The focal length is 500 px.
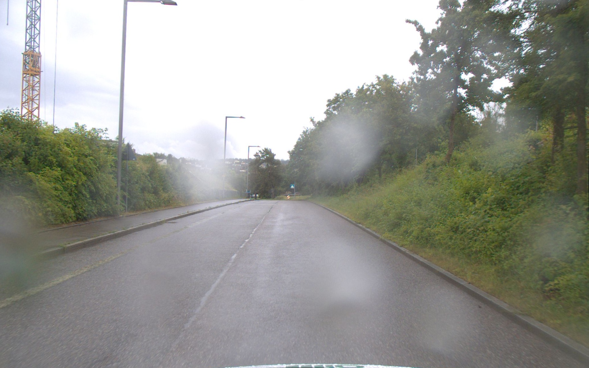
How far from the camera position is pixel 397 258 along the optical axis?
34.1ft

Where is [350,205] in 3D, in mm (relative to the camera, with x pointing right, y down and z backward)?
(3244, 1453, -31632)

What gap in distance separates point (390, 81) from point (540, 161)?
25939 millimetres

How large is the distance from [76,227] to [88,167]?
2.20 metres

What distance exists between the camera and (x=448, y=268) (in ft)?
27.8

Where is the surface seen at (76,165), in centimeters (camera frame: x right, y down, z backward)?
(-721, -47, -1605)

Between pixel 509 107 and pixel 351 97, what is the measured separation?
56486mm

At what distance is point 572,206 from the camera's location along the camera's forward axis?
26.0ft

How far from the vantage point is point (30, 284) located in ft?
24.4

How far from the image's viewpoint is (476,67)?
20059mm

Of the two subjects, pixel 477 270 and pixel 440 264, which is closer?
pixel 477 270

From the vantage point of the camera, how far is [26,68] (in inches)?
1795

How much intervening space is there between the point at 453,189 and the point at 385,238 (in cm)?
227

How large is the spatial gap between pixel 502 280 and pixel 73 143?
14469 millimetres

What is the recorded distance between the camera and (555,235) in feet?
22.4

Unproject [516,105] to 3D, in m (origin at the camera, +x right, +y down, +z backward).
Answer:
(3.44, -1.14, -7.85)

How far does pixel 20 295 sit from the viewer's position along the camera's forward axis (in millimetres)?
6560

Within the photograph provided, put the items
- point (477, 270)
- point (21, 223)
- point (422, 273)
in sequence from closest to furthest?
point (477, 270) < point (422, 273) < point (21, 223)

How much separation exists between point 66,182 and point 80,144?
1902 mm

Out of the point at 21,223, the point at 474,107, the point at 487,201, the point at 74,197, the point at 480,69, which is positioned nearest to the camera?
the point at 487,201

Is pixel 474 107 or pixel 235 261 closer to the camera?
pixel 235 261

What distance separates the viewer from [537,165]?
925 centimetres

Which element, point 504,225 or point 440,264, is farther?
point 440,264
